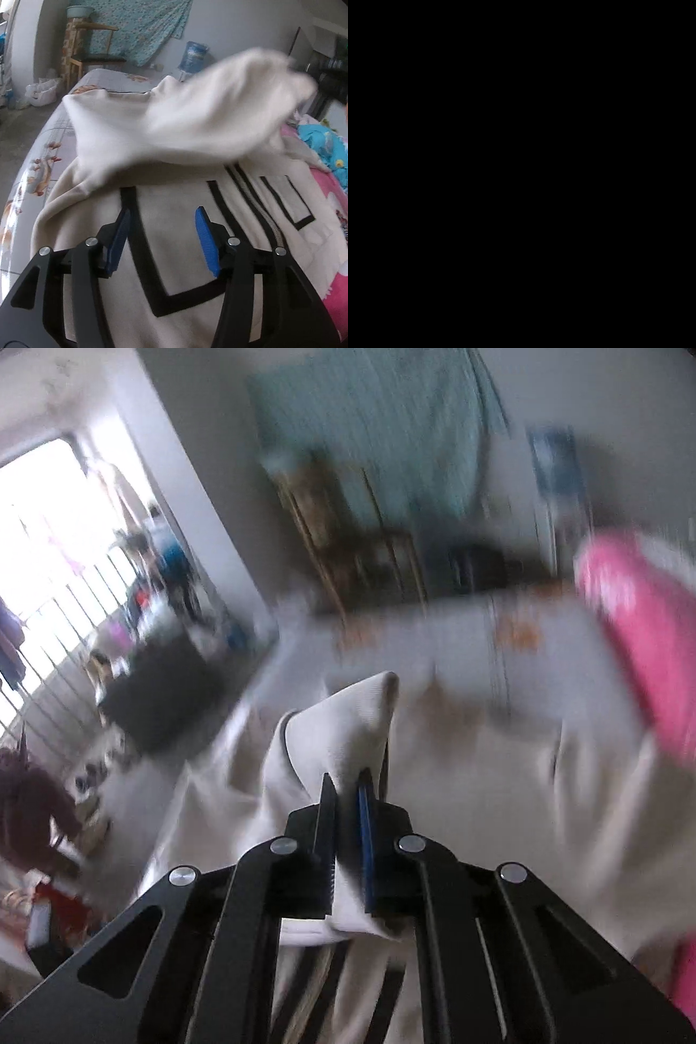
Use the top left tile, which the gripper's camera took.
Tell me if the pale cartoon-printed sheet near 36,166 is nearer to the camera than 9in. yes
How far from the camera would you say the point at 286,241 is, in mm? 175
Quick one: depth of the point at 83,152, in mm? 156
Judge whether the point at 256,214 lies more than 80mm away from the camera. yes
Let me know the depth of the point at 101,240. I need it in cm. 7.4
